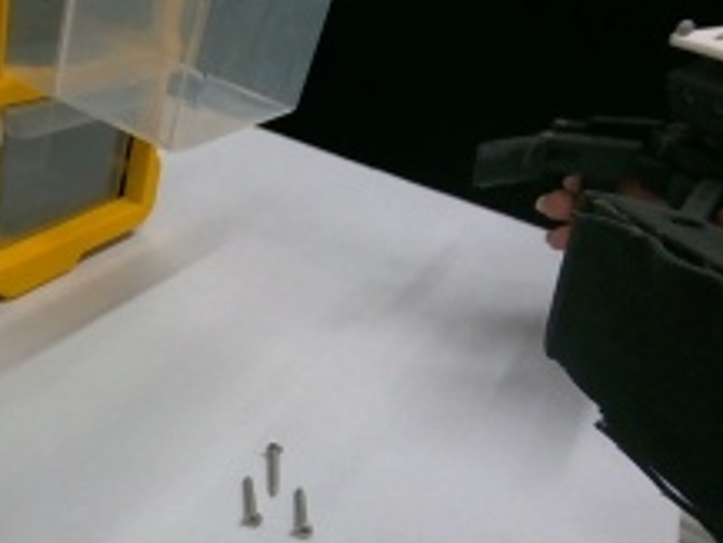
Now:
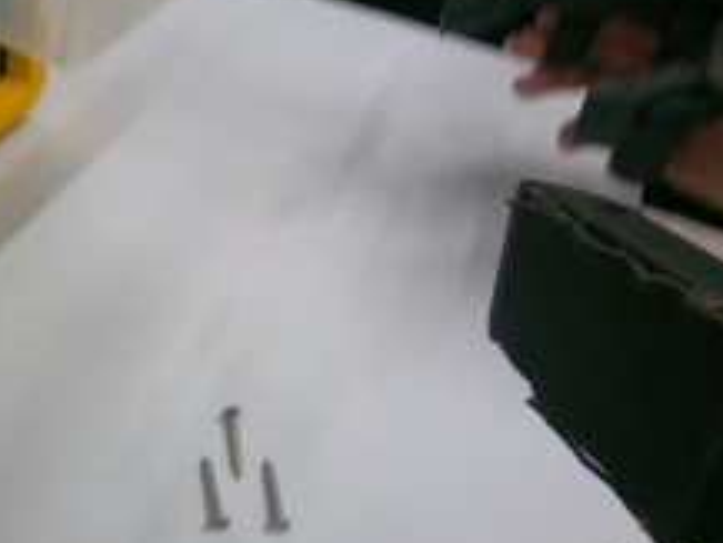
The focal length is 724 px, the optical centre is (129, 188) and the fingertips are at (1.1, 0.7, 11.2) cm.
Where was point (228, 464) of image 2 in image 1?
[266, 484]
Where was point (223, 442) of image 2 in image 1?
[264, 469]
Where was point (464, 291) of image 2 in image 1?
[498, 398]
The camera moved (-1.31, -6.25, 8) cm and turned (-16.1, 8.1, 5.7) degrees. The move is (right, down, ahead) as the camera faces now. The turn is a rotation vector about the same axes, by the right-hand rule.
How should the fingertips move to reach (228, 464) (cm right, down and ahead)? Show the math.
Match in image 1: (266, 484)
Lens distortion: small
With the camera's turn undone = (266, 484) rotated by (16.1, -8.1, -5.7) degrees = (173, 254)
Shift in y = 254 - 464 = -210 px
Pixels from centre = 254 - 188 = 66 px
Depth = (focal length * move down - pixels from centre * move ahead) / shift = (724 * (-6.25) - 66 * 8) / (-210) = (-4525 - 528) / (-210) = -5053 / (-210) = 24.1 cm
Right of the camera = (x - centre x) * depth / focal length = (228 - 129) * 24.1 / 724 = 3.3 cm
Down from the camera = (y - centre y) * depth / focal length = (464 - 188) * 24.1 / 724 = 9.2 cm
From the fingertips = (right, down, depth) - fingertips = (3.3, 9.2, 24.1) - (1.1, 0.7, 11.2) = (2.2, 8.5, 12.9) cm
Between the fingers? no
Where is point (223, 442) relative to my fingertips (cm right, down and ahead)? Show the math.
Match in image 1: (264, 469)
Lens distortion: small
With the camera's turn undone = (264, 469) rotated by (16.1, -8.1, -5.7) degrees = (170, 242)
Shift in y = 242 - 442 = -200 px
Pixels from centre = 242 - 188 = 54 px
Depth = (focal length * move down - pixels from centre * move ahead) / shift = (724 * (-6.25) - 54 * 8) / (-200) = (-4525 - 432) / (-200) = -4957 / (-200) = 24.8 cm
Right of the camera = (x - centre x) * depth / focal length = (223 - 129) * 24.8 / 724 = 3.2 cm
Down from the camera = (y - centre y) * depth / focal length = (442 - 188) * 24.8 / 724 = 8.7 cm
From the fingertips = (right, down, depth) - fingertips = (3.2, 8.7, 24.8) - (1.1, 0.7, 11.2) = (2.1, 8.0, 13.6) cm
Between the fingers? no
